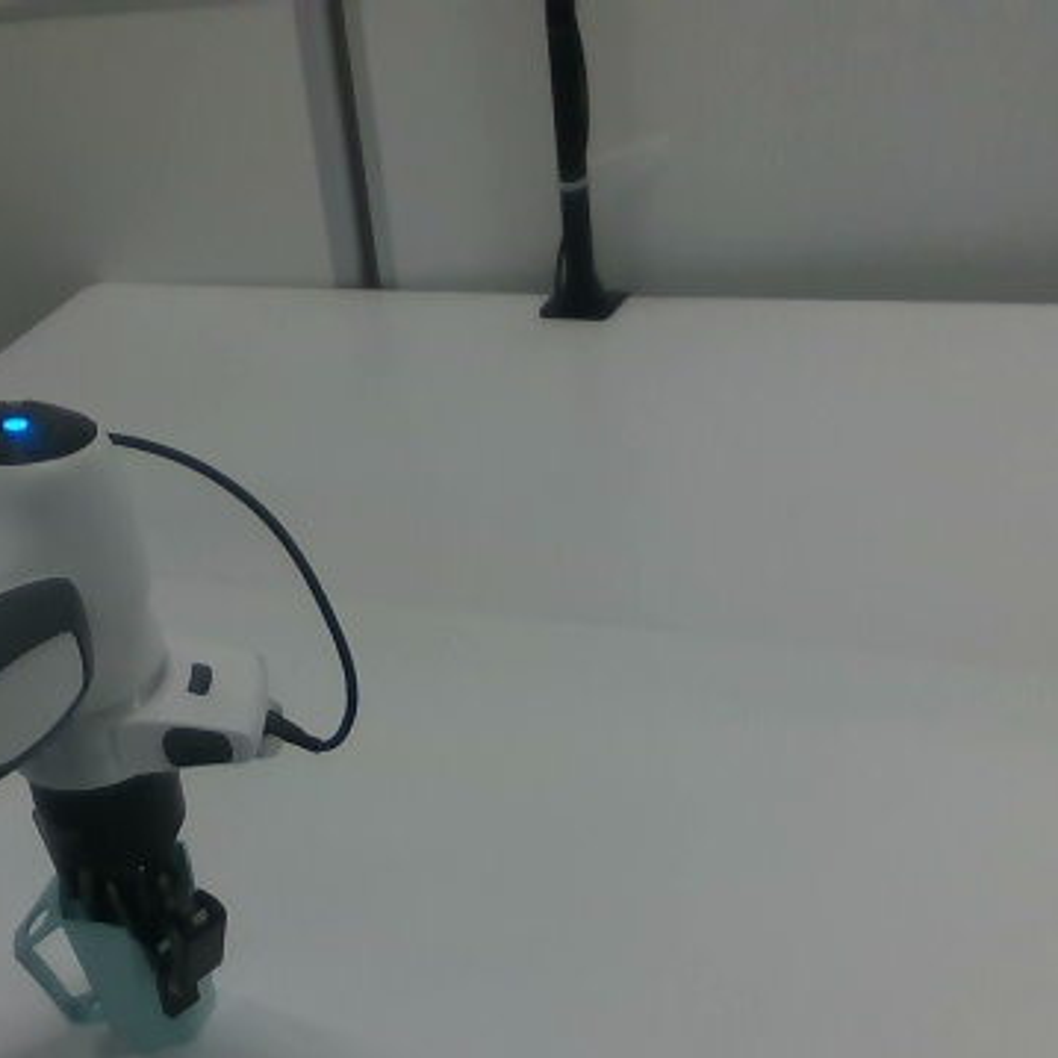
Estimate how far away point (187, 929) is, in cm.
88.5
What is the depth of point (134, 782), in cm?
86.3
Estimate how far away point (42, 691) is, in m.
0.748
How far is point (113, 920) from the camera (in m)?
0.983
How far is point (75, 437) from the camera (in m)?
0.755
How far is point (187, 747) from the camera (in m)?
0.834
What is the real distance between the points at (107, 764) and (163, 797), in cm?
5.1
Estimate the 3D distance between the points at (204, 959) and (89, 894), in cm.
7.3
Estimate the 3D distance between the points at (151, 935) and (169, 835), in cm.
6.5
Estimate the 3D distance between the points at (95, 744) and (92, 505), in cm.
12.1
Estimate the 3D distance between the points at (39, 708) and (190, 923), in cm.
17.9
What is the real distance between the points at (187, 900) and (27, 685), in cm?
19.3
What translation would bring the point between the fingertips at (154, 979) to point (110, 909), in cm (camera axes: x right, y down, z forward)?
-2.3, -4.1, -1.2
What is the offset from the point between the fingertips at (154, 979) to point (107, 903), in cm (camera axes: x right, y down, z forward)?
-2.4, -4.4, -1.4
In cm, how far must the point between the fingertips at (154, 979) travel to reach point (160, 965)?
6.1
